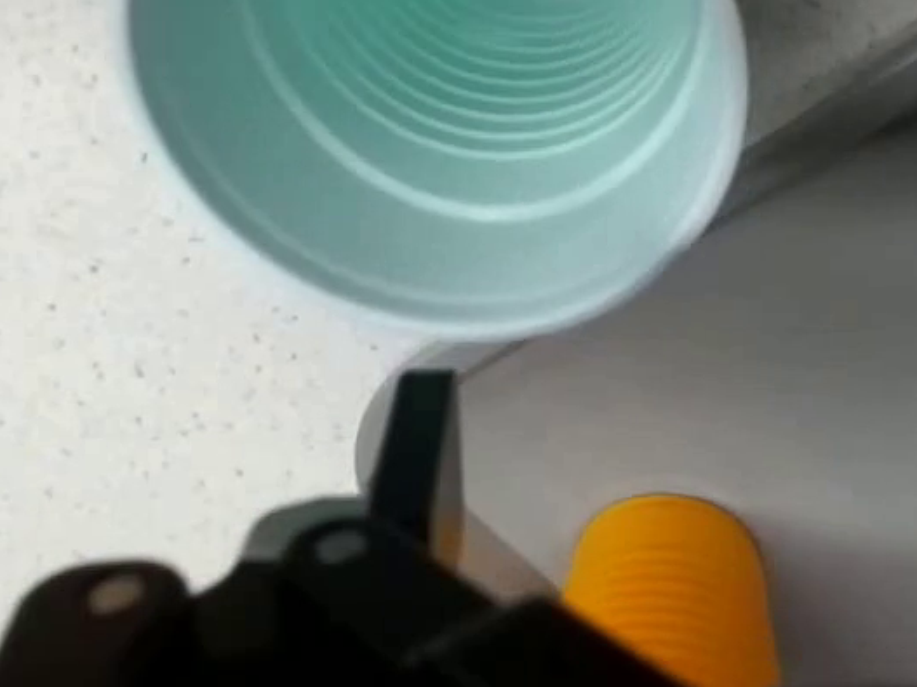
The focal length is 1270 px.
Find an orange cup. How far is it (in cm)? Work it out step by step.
Location: (663, 574)
Edges: (589, 524), (773, 640)
Apparent size = sqrt((773 - 589)^2 + (640 - 524)^2) = 218 px
Physical size: about 6.2 cm
Depth = focal length * physical size / apparent size = 1270 * 6.2 / 218 = 36.1 cm
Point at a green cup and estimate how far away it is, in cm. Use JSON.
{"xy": [432, 44], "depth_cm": 24.7}
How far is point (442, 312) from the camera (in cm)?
19.4
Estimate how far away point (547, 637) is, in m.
0.094
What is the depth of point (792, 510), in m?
0.379
